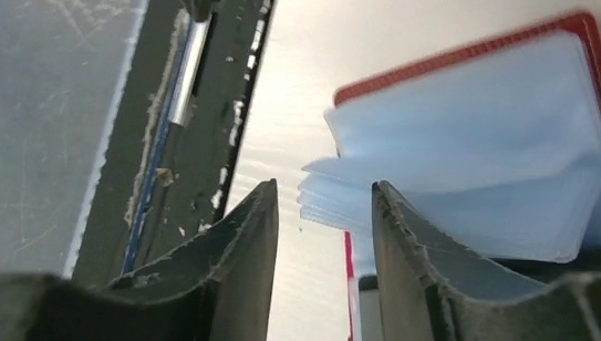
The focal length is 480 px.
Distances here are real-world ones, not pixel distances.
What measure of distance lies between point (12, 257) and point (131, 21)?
7.82 inches

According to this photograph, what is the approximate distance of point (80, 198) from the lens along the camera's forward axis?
0.33 metres

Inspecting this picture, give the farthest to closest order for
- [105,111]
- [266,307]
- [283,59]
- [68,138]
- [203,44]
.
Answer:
1. [68,138]
2. [105,111]
3. [203,44]
4. [283,59]
5. [266,307]

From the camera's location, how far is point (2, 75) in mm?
465

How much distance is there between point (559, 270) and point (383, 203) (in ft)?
0.20

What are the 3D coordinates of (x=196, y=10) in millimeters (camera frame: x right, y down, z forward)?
(-16, -24, 72)

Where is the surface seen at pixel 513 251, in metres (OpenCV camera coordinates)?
(0.065, 0.025, 0.145)

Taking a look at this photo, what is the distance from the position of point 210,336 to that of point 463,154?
12.0cm

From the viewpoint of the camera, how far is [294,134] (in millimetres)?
225

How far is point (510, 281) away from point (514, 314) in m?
0.03

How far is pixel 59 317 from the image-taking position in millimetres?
37

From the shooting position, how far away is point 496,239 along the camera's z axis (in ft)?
0.49

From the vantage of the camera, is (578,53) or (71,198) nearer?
(578,53)

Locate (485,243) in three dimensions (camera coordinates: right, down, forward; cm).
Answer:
(5.9, 2.3, 15.1)

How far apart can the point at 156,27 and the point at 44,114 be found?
14.2 cm

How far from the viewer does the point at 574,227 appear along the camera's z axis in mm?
135

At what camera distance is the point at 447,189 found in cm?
16.2

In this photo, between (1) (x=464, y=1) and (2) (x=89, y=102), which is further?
(2) (x=89, y=102)

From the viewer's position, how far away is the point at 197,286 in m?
0.07

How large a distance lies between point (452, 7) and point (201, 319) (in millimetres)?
166

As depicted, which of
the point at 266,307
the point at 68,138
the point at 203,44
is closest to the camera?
the point at 266,307

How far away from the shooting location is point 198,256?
0.293ft
